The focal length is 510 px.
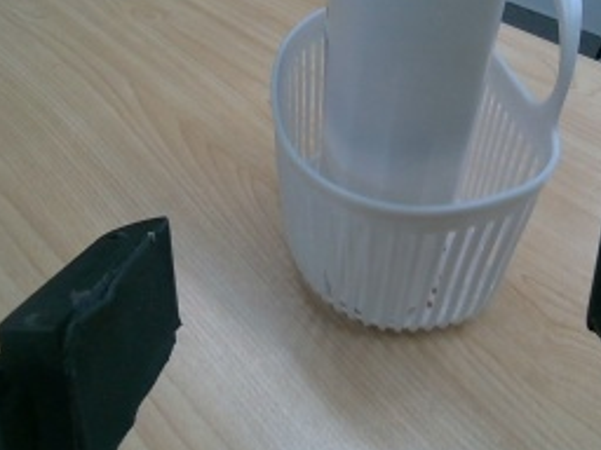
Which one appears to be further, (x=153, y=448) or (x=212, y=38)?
(x=212, y=38)

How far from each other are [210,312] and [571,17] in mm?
183

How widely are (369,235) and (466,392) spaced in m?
0.088

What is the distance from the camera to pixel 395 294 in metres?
0.195

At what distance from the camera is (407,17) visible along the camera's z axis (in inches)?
5.20

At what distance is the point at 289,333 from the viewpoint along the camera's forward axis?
227mm

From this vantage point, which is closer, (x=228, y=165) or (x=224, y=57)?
(x=228, y=165)

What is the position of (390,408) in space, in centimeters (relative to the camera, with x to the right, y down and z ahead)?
(3.6, 7.3, 20.3)

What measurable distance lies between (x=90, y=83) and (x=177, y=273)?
0.598ft

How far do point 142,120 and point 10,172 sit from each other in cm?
7.9

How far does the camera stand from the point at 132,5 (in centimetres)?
43.3

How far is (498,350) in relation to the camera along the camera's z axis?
21.7 centimetres

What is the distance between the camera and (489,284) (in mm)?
197

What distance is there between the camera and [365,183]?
17.1 cm

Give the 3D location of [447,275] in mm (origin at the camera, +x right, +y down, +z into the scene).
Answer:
(53, 18, 182)

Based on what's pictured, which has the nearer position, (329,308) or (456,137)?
(456,137)

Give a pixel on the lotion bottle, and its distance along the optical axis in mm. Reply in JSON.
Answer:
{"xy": [416, 62], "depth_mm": 140}

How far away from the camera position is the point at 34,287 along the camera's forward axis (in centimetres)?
24.9

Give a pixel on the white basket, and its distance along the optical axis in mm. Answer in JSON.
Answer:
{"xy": [404, 249], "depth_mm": 169}
